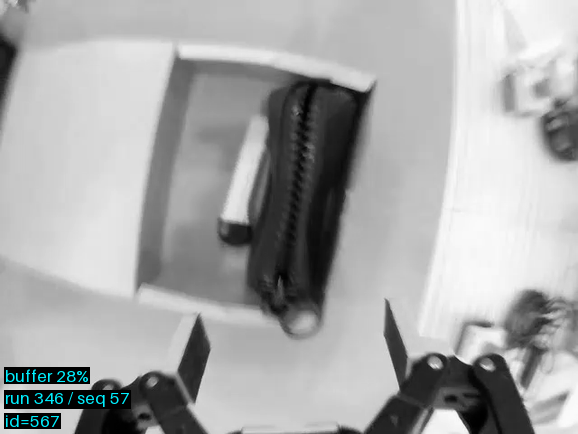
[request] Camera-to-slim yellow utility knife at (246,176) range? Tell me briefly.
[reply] 13.6 inches.
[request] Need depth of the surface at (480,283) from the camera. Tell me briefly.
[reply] It's roughly 22.1 inches from the lens.
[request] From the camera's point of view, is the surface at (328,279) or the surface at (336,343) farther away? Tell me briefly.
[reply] The surface at (336,343) is deeper.
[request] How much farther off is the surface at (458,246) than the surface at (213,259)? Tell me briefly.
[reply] The surface at (458,246) is 6.9 inches farther back.
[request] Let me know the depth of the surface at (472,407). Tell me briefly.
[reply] Its depth is about 3.4 inches.
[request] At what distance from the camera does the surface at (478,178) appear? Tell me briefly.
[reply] Estimated at 20.7 inches.
